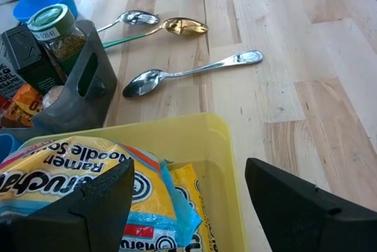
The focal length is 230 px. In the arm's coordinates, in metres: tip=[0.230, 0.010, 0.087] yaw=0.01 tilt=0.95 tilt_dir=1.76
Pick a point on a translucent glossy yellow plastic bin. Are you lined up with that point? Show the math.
Translucent glossy yellow plastic bin: pixel (214, 150)
Going straight down, the gripper lands at: (211, 215)
Error right in the image ≈ 0.009 m
Error up in the image ≈ 0.051 m
Image right, in the arm's axes = (cos(yaw), sin(yaw)) = (cos(0.01), sin(0.01)) = (1.000, 0.010)
Image up, in the arm's axes = (-sin(yaw), cos(yaw)) = (-0.010, 1.000)
Move = error right * image right + error up * image up = 0.009 * (1.000, 0.010) + 0.051 * (-0.010, 1.000) = (0.008, 0.051) m
Goal = tip + move = (0.230, 0.010) + (0.008, 0.051) = (0.238, 0.061) m
Distance to move = sqrt(0.008^2 + 0.051^2) = 0.052 m
Lined up (within 0.02 m)? 0.052 >= 0.02, so no
